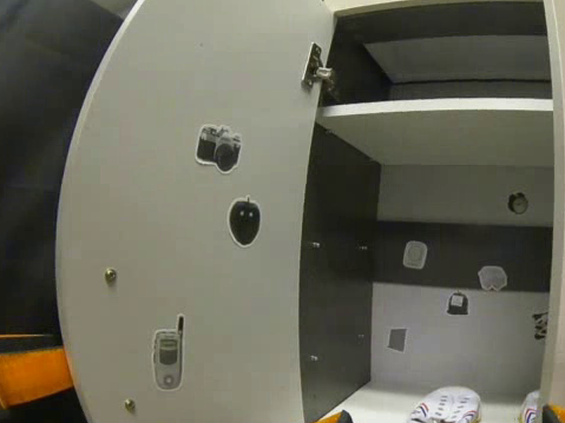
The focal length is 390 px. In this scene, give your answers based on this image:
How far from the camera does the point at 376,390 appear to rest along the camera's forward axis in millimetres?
648

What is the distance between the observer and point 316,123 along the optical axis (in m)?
0.541

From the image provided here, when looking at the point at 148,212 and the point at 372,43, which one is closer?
the point at 148,212

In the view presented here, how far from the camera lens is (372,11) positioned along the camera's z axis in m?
0.496

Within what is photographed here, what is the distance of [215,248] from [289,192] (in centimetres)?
14.0

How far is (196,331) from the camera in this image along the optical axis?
1.117 feet

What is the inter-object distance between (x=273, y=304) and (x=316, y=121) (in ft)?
0.955

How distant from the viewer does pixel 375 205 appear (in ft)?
2.481

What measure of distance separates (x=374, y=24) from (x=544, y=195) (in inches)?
18.90

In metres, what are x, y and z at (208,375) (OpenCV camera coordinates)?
(-0.087, 0.174, 0.344)

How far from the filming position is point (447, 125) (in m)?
0.485

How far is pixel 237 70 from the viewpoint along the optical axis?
0.379 meters

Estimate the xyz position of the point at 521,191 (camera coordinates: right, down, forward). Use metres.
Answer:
(0.449, -0.051, 0.617)

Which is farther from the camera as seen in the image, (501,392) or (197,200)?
(501,392)

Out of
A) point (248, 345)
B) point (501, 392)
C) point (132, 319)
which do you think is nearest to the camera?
point (132, 319)

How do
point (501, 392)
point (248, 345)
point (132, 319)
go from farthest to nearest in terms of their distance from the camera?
point (501, 392), point (248, 345), point (132, 319)

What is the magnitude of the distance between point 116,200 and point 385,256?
583 mm

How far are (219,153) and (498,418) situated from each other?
0.607 meters

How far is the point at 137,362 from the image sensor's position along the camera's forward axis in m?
0.280

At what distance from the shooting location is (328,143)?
1.879ft

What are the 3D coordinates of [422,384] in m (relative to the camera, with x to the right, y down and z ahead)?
(0.260, 0.405, 0.664)

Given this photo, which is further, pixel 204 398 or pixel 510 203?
pixel 510 203

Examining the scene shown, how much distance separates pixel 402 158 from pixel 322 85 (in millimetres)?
271
